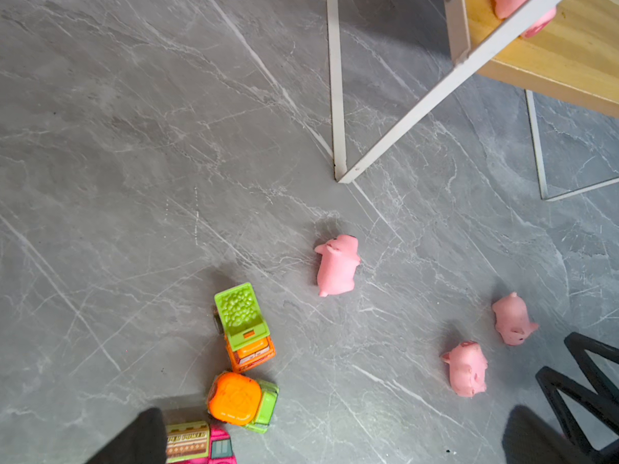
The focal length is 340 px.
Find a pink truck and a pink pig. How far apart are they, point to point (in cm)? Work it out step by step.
Pink truck: at (201, 461), depth ≈ 20.3 cm
Pink pig: at (341, 260), depth ≈ 26.3 cm
Gap across the image ≈ 13.4 cm
Depth gap = 26.3 − 20.3 = 6.0 cm
Total distance = √(gap across the image² + depth gap²) = √(13.4² + 6.0²) = 14.7 cm
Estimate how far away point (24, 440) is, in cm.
19.3
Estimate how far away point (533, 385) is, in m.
0.362
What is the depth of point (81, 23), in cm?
24.6
